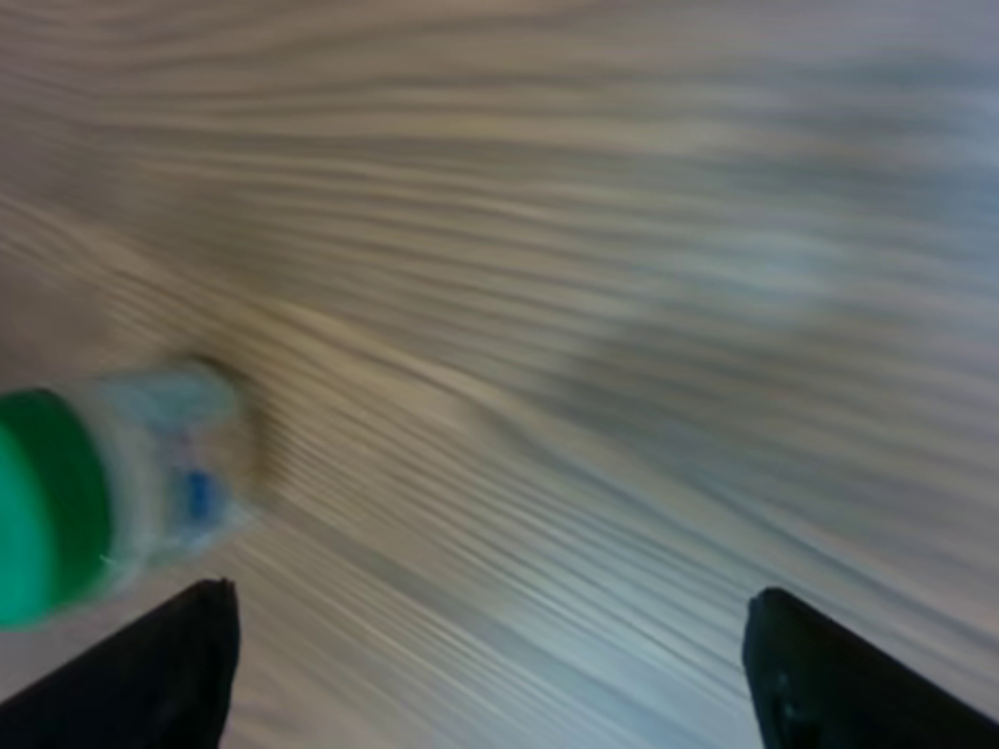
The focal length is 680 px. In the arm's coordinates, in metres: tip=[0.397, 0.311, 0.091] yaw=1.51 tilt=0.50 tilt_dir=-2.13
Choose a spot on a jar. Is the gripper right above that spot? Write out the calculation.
Jar: pixel (86, 477)
Where the gripper would land: (653, 440)
Offset right in the image ≈ -0.142 m
Offset up in the image ≈ -0.014 m
Image right, in the arm's axes = (cos(yaw), sin(yaw)) = (cos(1.51), sin(1.51)) = (0.061, 0.998)
Image up, in the arm's axes = (-sin(yaw), cos(yaw)) = (-0.998, 0.061)
Move = offset right * image right + offset up * image up = -0.142 * (0.061, 0.998) + (-0.014) * (-0.998, 0.061) = (0.005, -0.143) m
New position = tip + move = (0.397, 0.311) + (0.005, -0.143) = (0.402, 0.168) m
Distance to move = sqrt(0.005^2 + (-0.143)^2) = 0.143 m
Lined up (within 0.02 m)? 0.143 >= 0.02, so no
